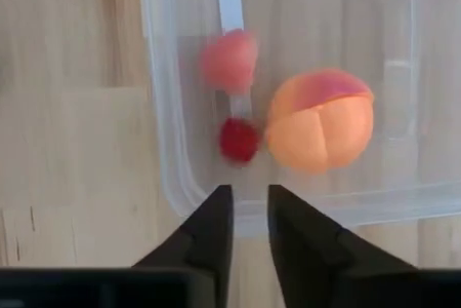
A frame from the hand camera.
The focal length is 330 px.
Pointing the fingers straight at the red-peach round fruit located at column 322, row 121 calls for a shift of 4 cm right and 1 cm up.
